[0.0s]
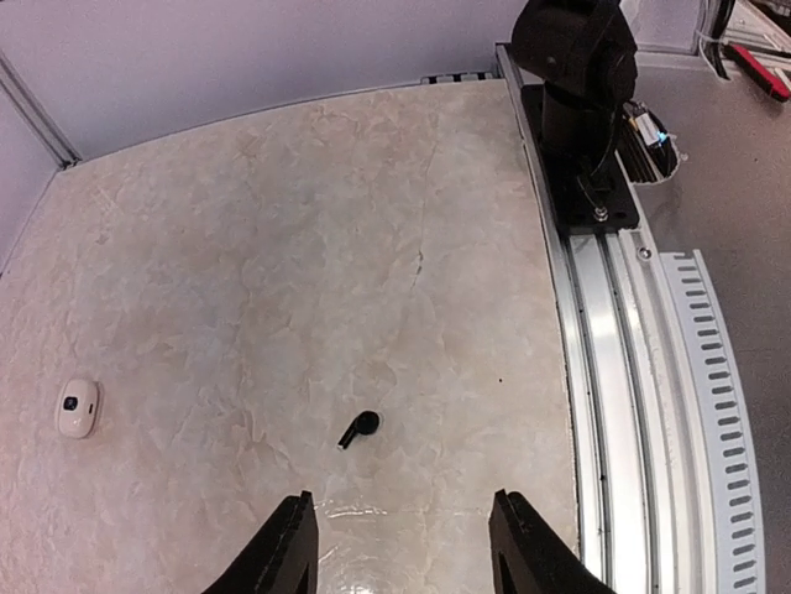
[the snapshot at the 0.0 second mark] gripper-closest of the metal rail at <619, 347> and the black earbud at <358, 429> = The black earbud.
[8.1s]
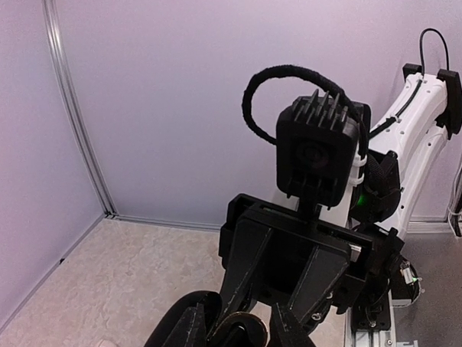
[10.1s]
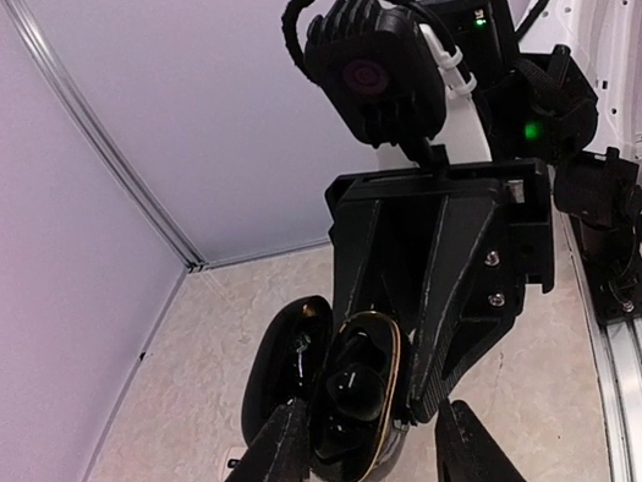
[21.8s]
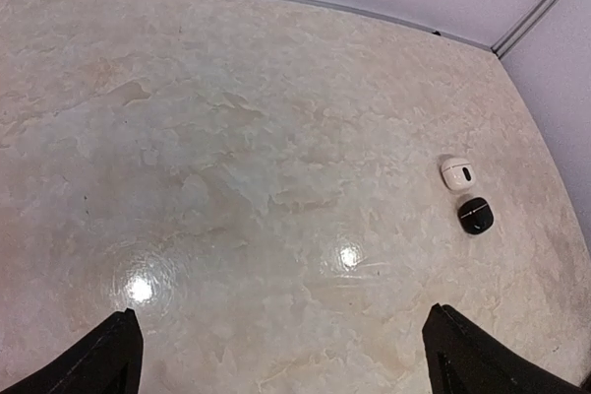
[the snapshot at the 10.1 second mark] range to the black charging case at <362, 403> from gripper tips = 1.4 centimetres.
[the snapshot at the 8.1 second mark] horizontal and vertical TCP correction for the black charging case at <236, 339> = 0.0 centimetres right; 1.2 centimetres down.
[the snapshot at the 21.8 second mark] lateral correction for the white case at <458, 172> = 22.9 centimetres right.
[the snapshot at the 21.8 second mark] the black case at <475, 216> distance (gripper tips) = 37.2 centimetres.
